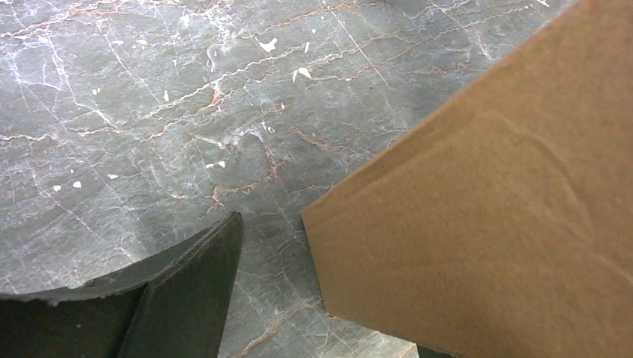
Give me the side offset to the cardboard at <471, 234>, measured from the fingertips. In cm, please. Just the number. Count right as positive.
Answer: 3.1
